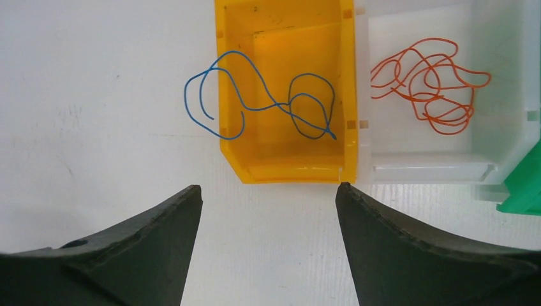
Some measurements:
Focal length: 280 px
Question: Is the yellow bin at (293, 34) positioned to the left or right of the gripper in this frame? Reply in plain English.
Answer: Relative to the end effector, the yellow bin at (293, 34) falls on the right.

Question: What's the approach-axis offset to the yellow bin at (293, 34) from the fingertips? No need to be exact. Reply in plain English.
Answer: The remaining forward travel before the fingers are even with the yellow bin at (293, 34) is 8 inches.

